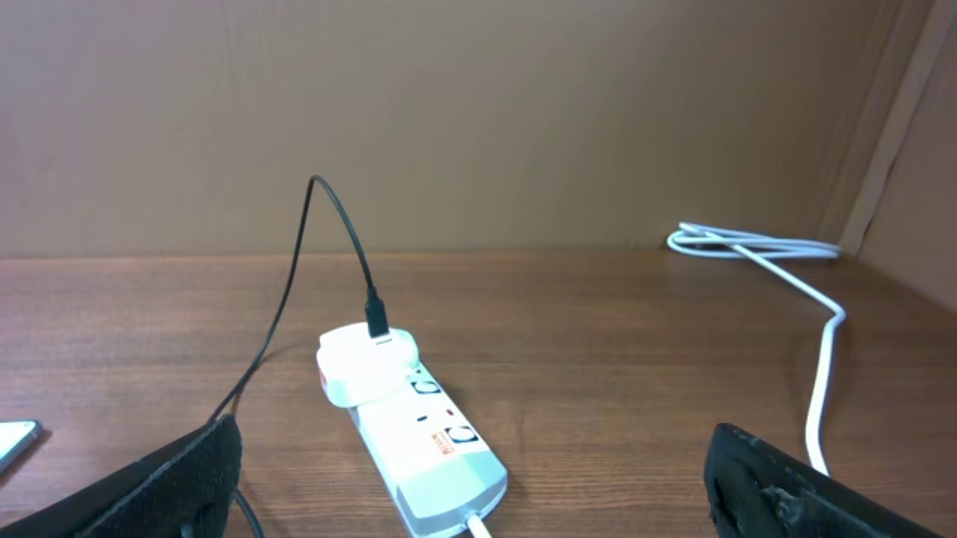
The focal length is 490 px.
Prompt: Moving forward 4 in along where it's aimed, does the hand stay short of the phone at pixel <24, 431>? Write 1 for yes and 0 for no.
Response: 1

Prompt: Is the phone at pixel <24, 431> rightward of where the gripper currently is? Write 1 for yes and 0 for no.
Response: 0

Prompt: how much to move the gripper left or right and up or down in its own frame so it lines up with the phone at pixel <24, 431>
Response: left by 12.3 in, down by 6.8 in

